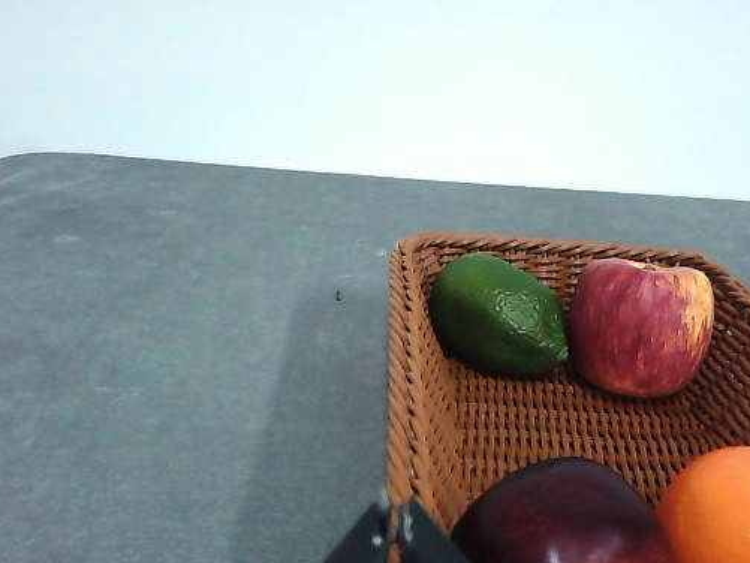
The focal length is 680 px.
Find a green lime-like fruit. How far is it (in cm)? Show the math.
Pixel: (499, 313)
Opposite edges: (435, 280), (566, 359)
Size in pixels = √((566 − 435)² + (359 − 280)²) = 153 px
Physical size ≈ 8.3 cm
Distance = focal length × physical size / size in pixels = 680 × 8.3 / 153 = 36.9 cm
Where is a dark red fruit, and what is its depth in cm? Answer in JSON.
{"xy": [569, 547], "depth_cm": 19.9}
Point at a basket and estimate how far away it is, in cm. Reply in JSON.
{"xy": [464, 405], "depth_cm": 35.0}
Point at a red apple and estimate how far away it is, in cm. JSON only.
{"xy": [639, 325], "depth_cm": 33.0}
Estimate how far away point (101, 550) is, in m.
0.267
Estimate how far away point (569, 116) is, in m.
0.679
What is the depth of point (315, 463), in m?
0.321
